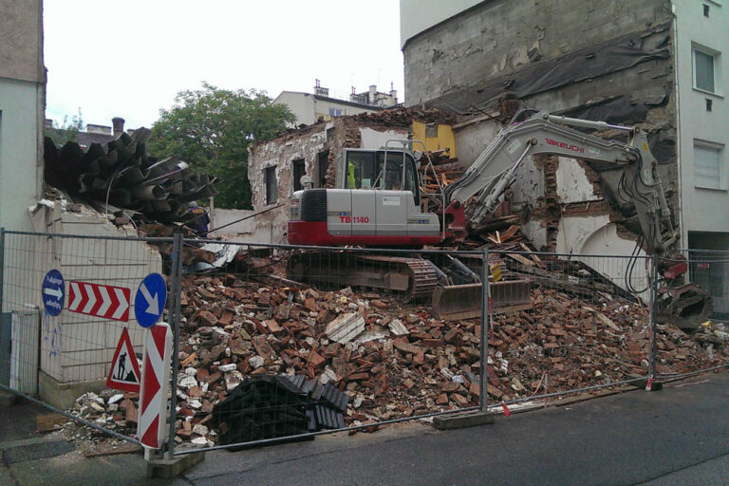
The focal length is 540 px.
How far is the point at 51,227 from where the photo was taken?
6219 millimetres

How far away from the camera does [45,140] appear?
7211mm

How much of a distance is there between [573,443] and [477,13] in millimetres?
18439

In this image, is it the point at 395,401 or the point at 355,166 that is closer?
the point at 395,401

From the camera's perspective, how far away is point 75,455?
458cm

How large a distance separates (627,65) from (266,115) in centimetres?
2257

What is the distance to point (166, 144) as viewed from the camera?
3238cm

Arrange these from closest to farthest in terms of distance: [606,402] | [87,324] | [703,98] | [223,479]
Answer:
1. [223,479]
2. [87,324]
3. [606,402]
4. [703,98]

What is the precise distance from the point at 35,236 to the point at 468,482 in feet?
18.1

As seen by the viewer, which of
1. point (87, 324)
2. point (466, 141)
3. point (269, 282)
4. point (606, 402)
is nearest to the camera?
point (87, 324)

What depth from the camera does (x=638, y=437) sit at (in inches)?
215

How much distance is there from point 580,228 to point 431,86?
32.1 feet

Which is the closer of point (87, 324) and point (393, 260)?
point (87, 324)

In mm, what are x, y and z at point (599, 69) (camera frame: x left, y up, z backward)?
(-6662, 4913, -15203)

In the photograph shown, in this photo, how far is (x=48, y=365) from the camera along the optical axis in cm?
592

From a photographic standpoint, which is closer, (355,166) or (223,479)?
(223,479)

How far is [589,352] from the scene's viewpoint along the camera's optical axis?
7.84 meters

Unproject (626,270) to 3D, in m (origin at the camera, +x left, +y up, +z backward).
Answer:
(-4.01, -0.41, -8.20)

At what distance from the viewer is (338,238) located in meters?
10.1

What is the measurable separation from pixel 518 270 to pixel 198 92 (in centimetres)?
2844

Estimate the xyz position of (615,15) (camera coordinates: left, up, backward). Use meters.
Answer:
(-7.06, 6.39, -15.07)

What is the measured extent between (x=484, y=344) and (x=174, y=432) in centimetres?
318

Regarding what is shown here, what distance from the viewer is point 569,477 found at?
432 centimetres
